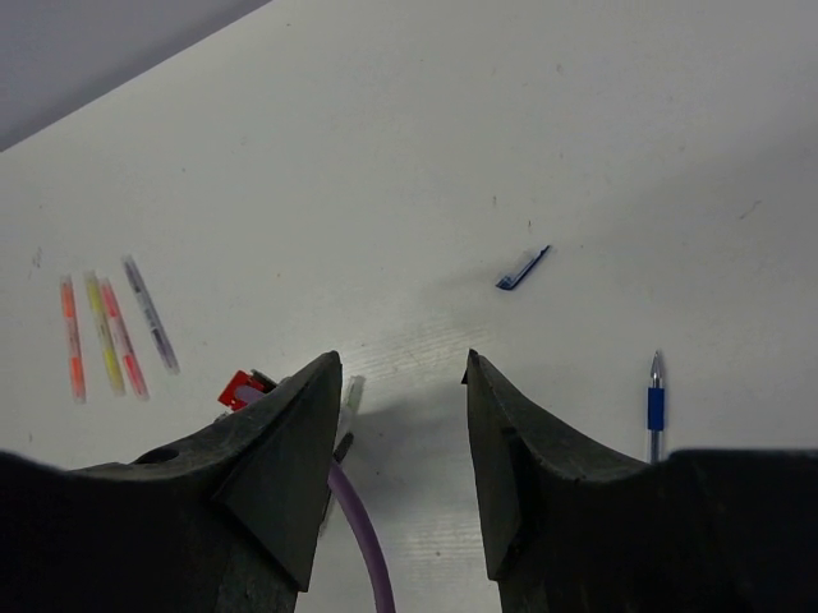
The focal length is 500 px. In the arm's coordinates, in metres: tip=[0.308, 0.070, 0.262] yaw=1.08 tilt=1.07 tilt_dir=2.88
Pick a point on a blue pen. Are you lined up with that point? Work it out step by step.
Blue pen: at (657, 377)
Going straight down, the gripper lands at: (543, 374)
Error right in the image ≈ 0.078 m
Error up in the image ≈ -0.002 m
Image right, in the arm's axes = (cos(yaw), sin(yaw)) = (cos(1.08), sin(1.08)) = (0.471, 0.882)
Image up, in the arm's axes = (-sin(yaw), cos(yaw)) = (-0.882, 0.471)
Move = error right × image right + error up × image up = 0.078 × (0.471, 0.882) + (-0.002) × (-0.882, 0.471) = (0.039, 0.068) m
Goal = tip + move = (0.308, 0.070) + (0.039, 0.068) = (0.347, 0.138) m
Length of the move = √(0.039² + 0.068²) = 0.078 m
Lined up (within 0.02 m)? 0.078 ≥ 0.02, so no
